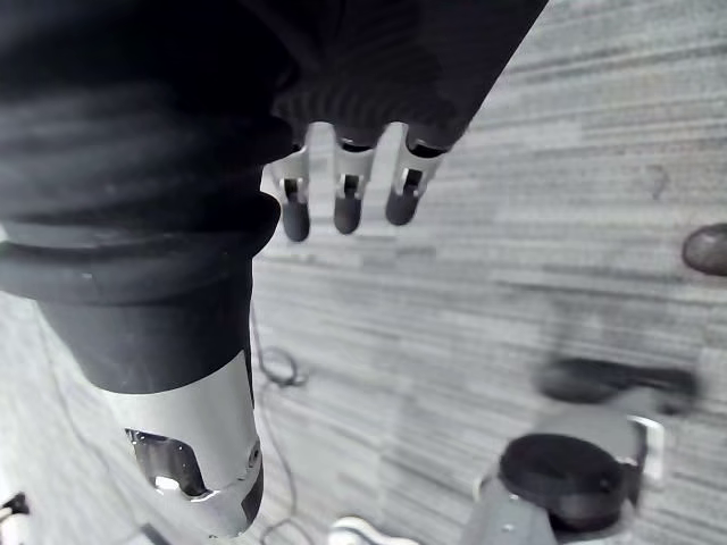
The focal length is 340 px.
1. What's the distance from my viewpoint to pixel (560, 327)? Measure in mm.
529 mm
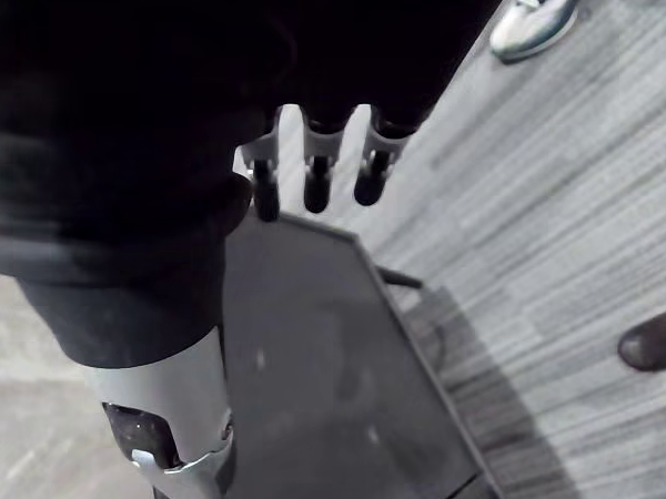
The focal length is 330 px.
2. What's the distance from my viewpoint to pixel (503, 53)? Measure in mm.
663 mm
